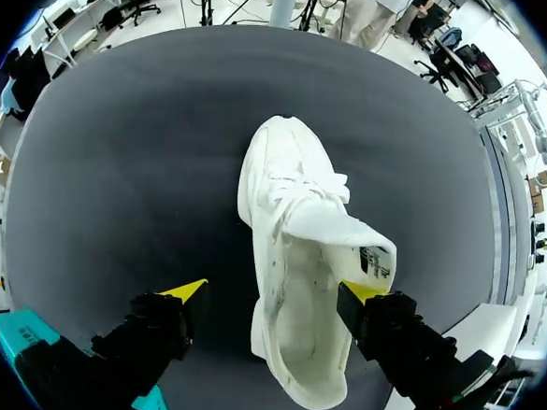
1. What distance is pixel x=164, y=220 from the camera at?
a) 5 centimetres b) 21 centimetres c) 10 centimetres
b
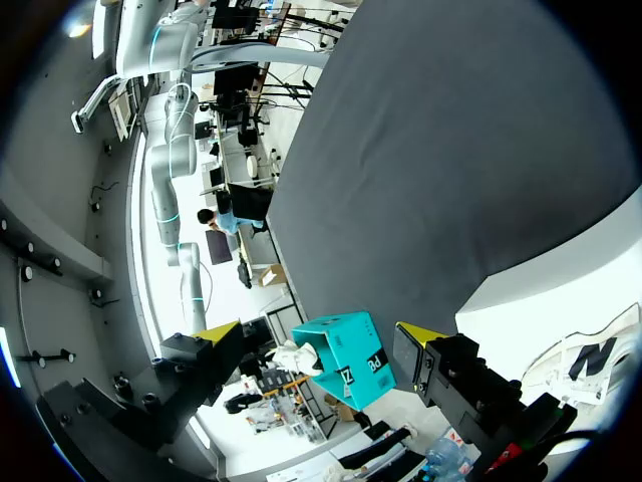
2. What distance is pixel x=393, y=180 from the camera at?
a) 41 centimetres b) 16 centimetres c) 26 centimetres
a
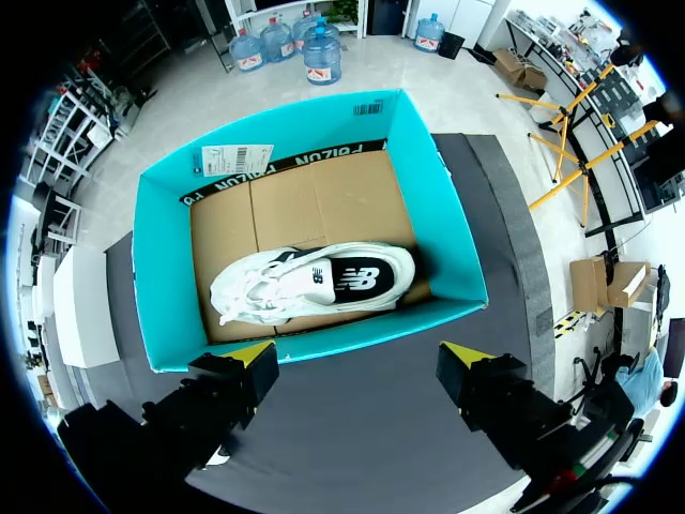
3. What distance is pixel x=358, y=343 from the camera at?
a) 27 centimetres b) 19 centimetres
b
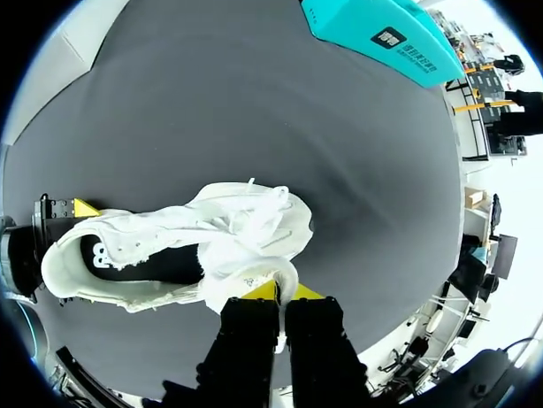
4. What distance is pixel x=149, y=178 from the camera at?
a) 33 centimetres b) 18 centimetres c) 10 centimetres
b
